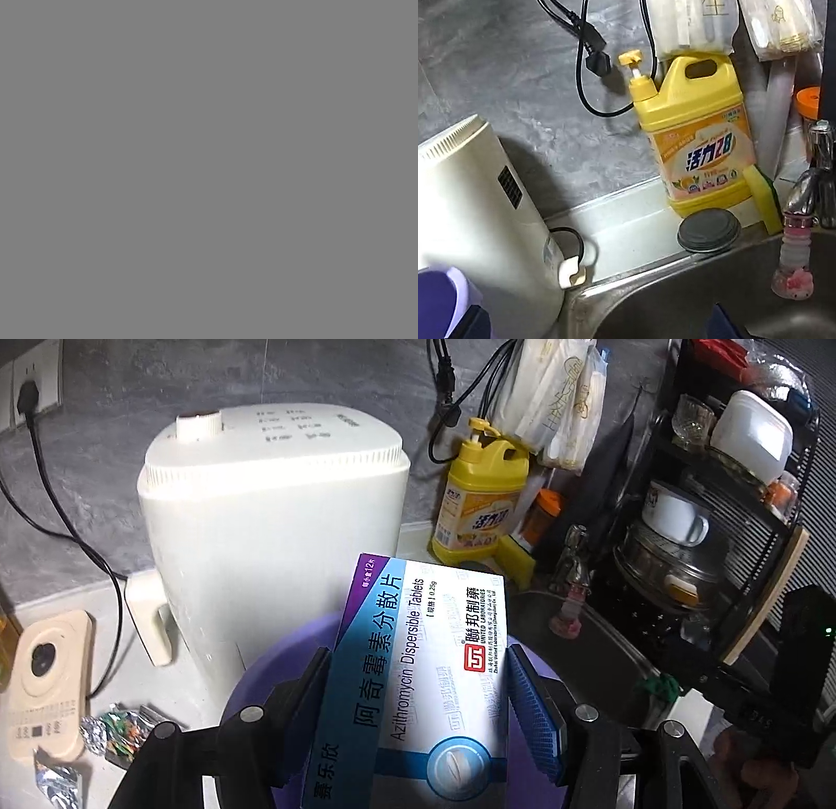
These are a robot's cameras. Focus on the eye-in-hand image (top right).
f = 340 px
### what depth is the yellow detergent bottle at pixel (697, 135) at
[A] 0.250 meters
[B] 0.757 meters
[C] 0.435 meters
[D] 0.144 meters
[C] 0.435 meters

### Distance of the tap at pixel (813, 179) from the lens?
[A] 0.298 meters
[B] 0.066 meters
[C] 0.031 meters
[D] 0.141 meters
[A] 0.298 meters

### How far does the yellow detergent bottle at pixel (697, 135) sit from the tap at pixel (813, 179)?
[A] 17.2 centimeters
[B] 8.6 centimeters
[A] 17.2 centimeters

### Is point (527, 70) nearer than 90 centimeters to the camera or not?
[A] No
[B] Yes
[B] Yes

